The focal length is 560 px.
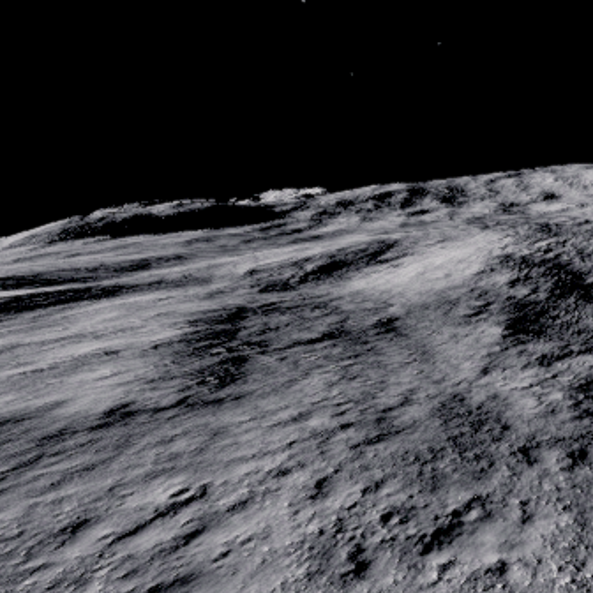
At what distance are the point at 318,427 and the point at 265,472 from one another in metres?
2.32

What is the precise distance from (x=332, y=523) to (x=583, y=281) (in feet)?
78.6

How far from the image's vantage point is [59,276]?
255ft

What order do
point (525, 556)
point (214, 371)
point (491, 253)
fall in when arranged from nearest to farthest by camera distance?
point (525, 556) < point (214, 371) < point (491, 253)

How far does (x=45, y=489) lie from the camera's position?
490 inches

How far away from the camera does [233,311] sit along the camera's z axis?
31186mm

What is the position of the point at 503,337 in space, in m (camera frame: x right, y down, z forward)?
(7.98, 1.59, 20.82)

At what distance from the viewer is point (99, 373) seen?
21162mm

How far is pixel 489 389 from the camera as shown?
1538cm

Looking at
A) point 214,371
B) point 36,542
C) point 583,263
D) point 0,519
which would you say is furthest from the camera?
point 583,263

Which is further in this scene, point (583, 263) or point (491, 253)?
point (491, 253)

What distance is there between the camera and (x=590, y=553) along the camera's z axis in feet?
25.2

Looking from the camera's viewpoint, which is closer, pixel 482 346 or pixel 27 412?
pixel 27 412

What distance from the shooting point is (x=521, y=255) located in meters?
37.1

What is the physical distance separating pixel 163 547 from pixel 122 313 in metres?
25.4

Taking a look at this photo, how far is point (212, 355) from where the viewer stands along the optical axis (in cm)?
2205

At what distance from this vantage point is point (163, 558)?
927cm

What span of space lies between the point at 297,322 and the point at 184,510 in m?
16.4

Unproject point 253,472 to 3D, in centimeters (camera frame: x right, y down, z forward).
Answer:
(-75, 346, 1184)

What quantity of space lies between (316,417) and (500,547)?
6.81m

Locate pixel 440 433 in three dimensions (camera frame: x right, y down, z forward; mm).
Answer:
(3281, 3042, 12574)

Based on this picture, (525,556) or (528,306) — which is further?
(528,306)

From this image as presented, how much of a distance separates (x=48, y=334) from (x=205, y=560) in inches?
907
